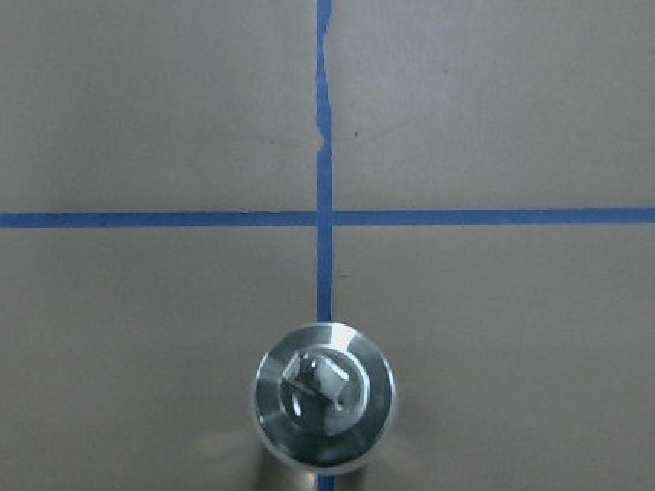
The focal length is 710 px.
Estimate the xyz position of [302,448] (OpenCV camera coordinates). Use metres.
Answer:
(-0.009, 0.074, 0.256)

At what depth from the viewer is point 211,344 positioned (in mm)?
426

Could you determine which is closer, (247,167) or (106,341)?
(106,341)

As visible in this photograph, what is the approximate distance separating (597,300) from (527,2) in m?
0.208

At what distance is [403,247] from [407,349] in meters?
0.064

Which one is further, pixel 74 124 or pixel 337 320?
pixel 74 124

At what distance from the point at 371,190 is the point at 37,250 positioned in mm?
215

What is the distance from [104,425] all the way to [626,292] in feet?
1.063

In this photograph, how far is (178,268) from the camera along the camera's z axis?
43.8 centimetres

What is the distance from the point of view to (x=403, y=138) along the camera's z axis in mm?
464

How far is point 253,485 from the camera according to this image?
0.405 metres

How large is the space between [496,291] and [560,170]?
9.1cm

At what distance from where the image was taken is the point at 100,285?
1.421 ft

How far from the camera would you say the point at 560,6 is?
0.492 m

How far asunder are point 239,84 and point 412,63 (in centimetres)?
11.6

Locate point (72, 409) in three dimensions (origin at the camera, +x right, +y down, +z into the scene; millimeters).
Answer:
(-152, 98, 413)

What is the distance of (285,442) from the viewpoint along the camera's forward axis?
0.257 meters

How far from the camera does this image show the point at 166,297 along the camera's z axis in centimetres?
43.2

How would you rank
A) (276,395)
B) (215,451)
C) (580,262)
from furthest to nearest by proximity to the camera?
(580,262)
(215,451)
(276,395)

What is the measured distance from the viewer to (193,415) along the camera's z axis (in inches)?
16.32

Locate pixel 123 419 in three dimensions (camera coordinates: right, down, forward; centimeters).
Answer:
(-12.1, 10.4, 41.3)

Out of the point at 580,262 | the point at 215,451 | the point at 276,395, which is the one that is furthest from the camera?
the point at 580,262
